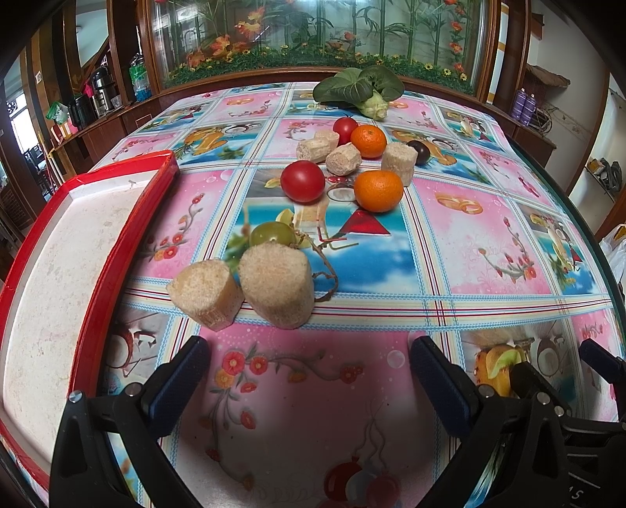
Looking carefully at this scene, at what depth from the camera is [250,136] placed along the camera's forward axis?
257mm

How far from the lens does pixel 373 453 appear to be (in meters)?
0.080

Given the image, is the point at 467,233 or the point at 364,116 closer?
the point at 467,233

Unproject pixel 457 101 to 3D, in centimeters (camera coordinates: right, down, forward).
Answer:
(75.0, -85.0, 82.2)

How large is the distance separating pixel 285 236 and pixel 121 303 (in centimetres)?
11.8

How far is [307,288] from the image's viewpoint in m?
0.105

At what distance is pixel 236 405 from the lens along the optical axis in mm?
94

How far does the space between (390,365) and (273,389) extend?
2.22 inches

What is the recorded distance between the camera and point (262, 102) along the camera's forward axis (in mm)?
350

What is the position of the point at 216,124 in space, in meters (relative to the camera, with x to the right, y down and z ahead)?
(-0.140, -0.219, 0.297)

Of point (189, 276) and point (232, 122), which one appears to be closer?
point (189, 276)

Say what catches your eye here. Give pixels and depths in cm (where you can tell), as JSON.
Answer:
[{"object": "red tomato", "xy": [302, 181], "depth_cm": 15.6}, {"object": "red-rimmed white tray", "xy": [59, 274]}, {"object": "leafy green vegetable", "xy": [360, 92], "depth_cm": 27.3}, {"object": "green grape", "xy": [272, 233], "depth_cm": 12.4}, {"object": "dark plum", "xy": [420, 151]}]

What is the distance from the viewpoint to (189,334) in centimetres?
11.4

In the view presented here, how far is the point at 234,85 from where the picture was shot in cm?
86.6

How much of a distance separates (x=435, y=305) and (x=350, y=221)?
3.15 inches

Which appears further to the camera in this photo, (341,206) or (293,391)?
(341,206)

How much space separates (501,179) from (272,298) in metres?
0.322

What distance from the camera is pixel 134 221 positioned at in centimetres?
13.0
